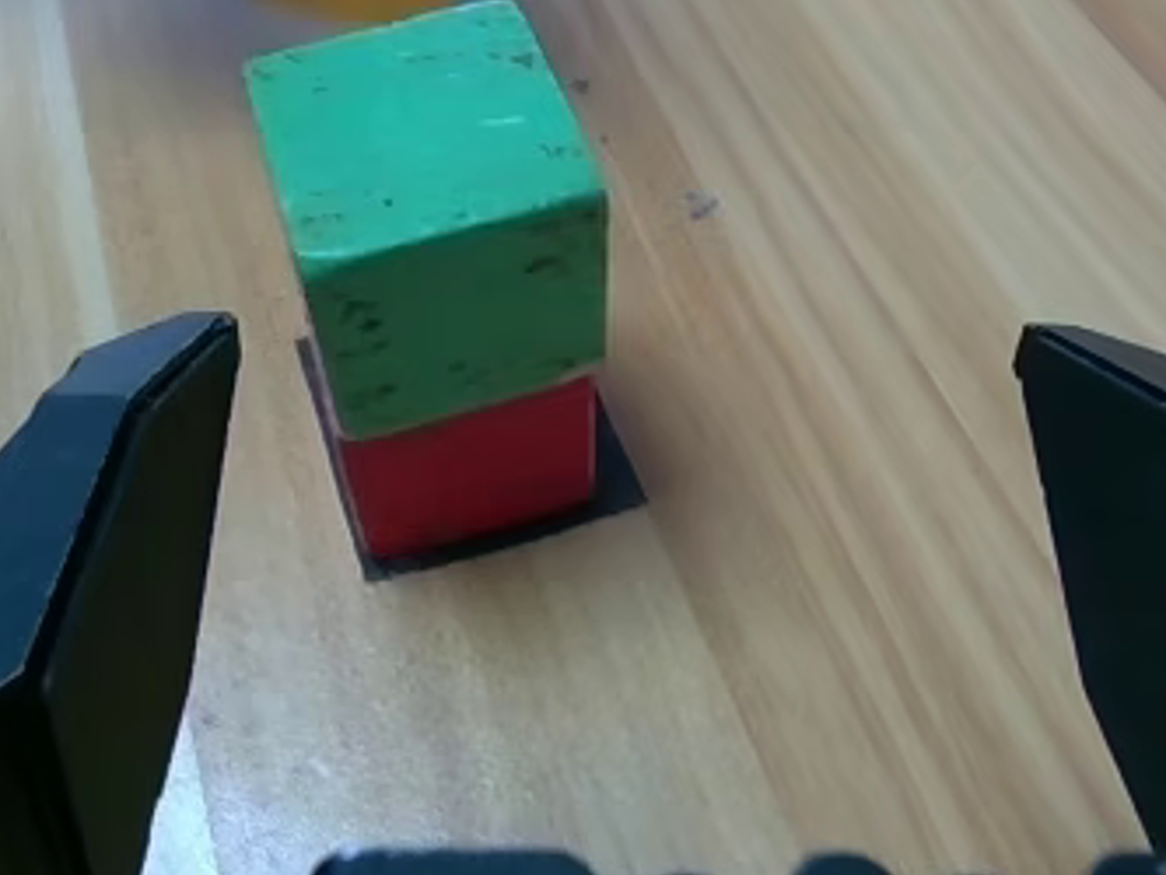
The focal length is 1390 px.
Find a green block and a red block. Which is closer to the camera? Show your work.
Green block: at (435, 176), depth ~ 17.8 cm
Red block: at (498, 467), depth ~ 21.8 cm
Comparison: 17.8 < 21.8
Closer: green block
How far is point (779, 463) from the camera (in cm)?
23.9
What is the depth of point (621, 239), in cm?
27.2
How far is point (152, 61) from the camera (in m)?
0.311
